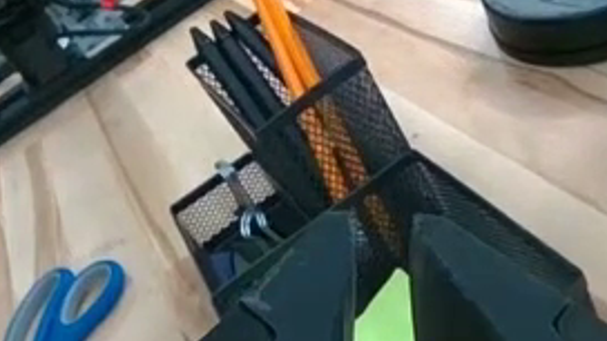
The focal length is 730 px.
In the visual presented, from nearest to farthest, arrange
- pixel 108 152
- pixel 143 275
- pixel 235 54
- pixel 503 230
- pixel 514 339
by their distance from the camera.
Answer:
pixel 514 339, pixel 503 230, pixel 235 54, pixel 143 275, pixel 108 152

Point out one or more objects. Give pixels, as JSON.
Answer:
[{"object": "leaning orange pencil", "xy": [273, 12]}]

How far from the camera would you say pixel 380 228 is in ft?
1.029

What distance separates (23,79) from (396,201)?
1.842 feet

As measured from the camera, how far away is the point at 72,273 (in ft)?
1.477

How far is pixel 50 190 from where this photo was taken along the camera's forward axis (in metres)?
0.572

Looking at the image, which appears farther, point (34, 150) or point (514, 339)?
point (34, 150)

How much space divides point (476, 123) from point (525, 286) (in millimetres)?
311

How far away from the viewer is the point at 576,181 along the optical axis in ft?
1.041

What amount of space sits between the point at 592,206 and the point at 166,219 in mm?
260

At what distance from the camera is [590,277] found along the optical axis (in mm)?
279

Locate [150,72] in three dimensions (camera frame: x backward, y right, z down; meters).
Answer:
(-0.658, -0.138, -0.089)

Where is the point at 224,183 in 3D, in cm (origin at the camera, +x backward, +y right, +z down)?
(-38.4, -4.1, 0.7)

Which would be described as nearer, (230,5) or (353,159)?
(353,159)

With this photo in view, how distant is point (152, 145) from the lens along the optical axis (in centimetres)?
54.4

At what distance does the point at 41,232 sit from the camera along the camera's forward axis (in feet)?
1.732

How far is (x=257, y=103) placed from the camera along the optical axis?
1.077ft

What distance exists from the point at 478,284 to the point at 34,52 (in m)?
0.668
